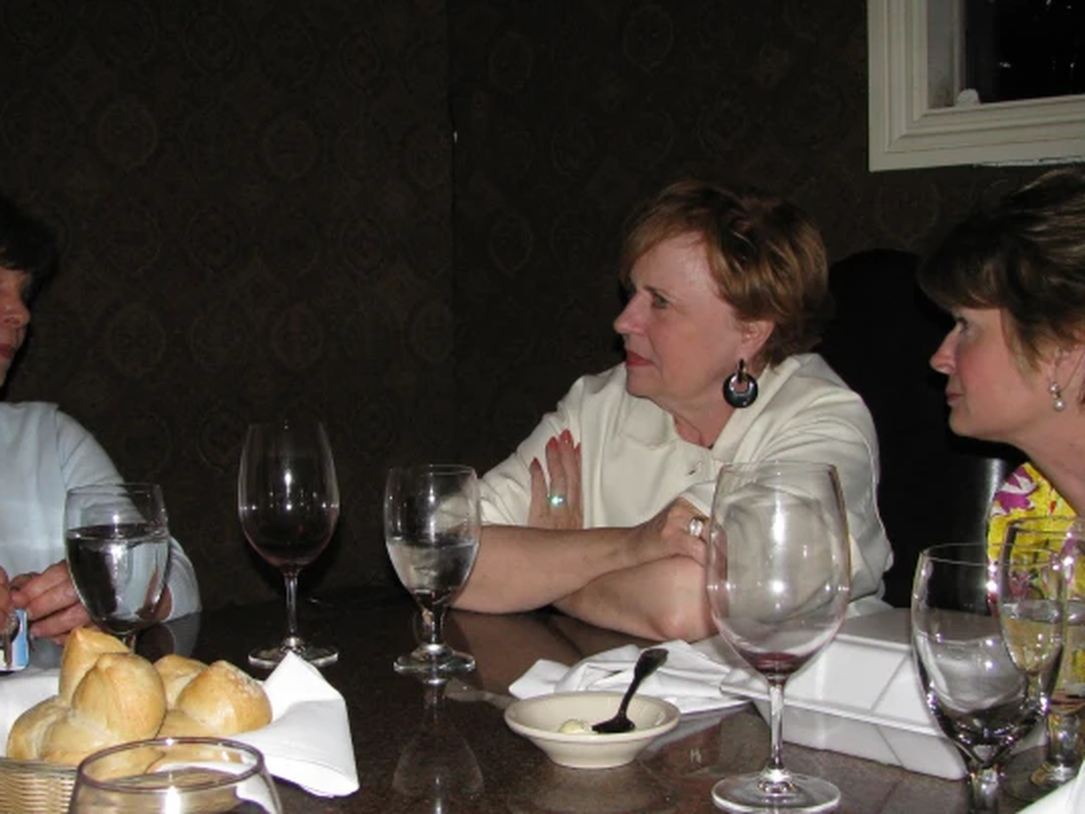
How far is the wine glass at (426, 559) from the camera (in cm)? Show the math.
Opposite edges: (429, 464), (440, 679)
Physical size ≈ 22.0 cm
Apparent size = sqrt((440 - 429)^2 + (679 - 464)^2) = 215 px
Focal length ≈ 1340 px
Distance = focal length * physical size / apparent size = 1340 * 22.0 / 215 = 137.1 cm
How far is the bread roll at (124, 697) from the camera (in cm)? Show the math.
Opposite edges: (71, 699), (166, 699)
Physical size ≈ 6.3 cm
Apparent size = 166 - 71 = 95 px
Distance = focal length * physical size / apparent size = 1340 * 6.3 / 95 = 88.9 cm
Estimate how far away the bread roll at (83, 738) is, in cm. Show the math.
Opposite edges: (41, 759), (106, 727)
Physical size ≈ 4.8 cm
Apparent size = sqrt((106 - 41)^2 + (759 - 727)^2) = 72 px
Distance = focal length * physical size / apparent size = 1340 * 4.8 / 72 = 89.3 cm
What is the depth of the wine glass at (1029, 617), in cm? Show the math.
Opposite edges: (1028, 546), (1033, 711)
Physical size ≈ 10.4 cm
Apparent size = sqrt((1033 - 1028)^2 + (711 - 546)^2) = 165 px
Distance = focal length * physical size / apparent size = 1340 * 10.4 / 165 = 84.5 cm
